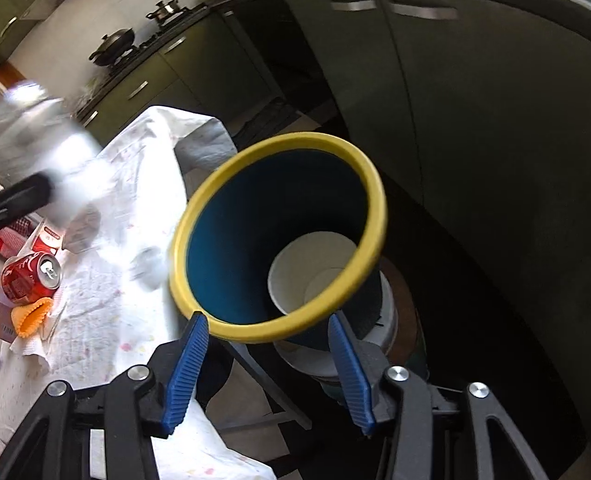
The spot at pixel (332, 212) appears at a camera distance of 36 cm.
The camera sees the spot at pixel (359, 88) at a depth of 68 cm.
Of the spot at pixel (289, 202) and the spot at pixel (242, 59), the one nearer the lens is the spot at pixel (289, 202).
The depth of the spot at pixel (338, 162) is 29 cm.
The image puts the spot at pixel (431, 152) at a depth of 58 cm.
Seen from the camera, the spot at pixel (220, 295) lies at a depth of 33 cm.
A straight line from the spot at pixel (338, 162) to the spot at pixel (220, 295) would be 20 cm long.
